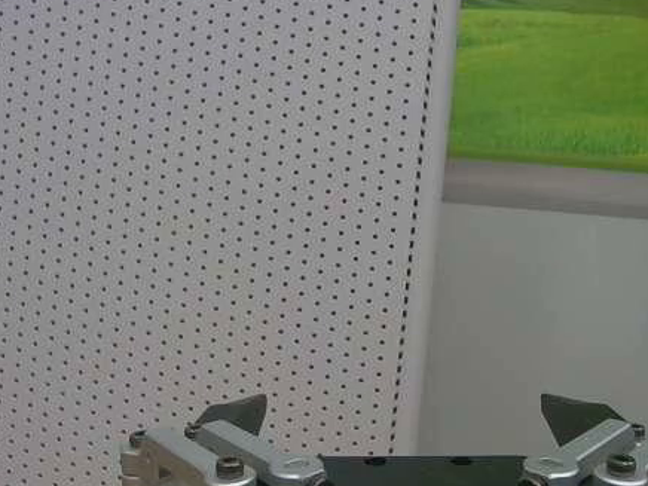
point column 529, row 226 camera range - 106.6 cm.
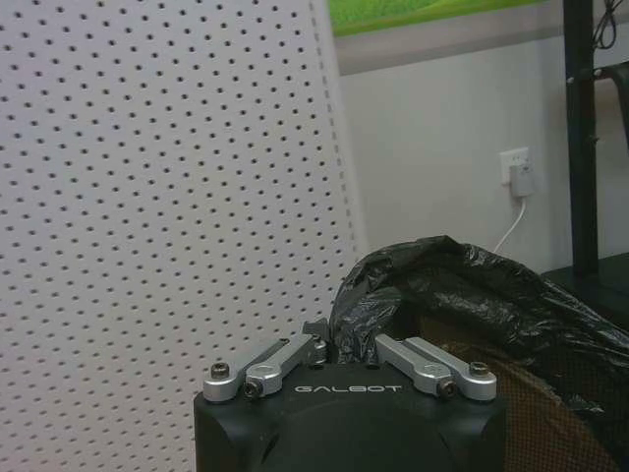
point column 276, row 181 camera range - 41.0 cm.
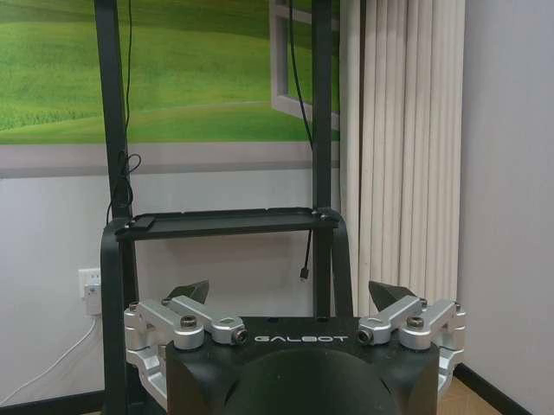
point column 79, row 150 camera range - 88.5 cm.
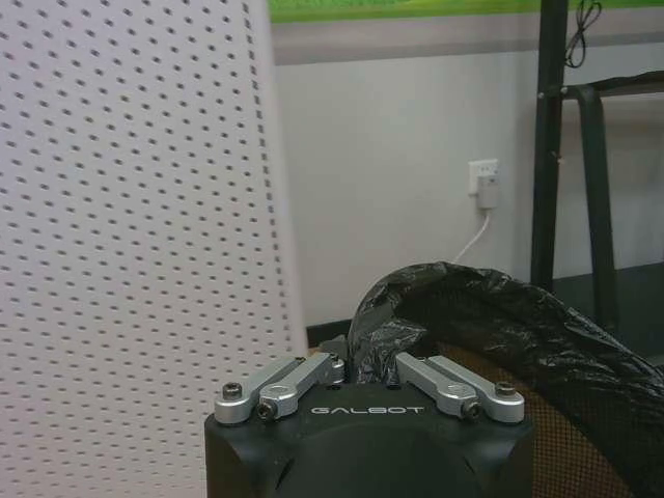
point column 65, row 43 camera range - 33.9 cm.
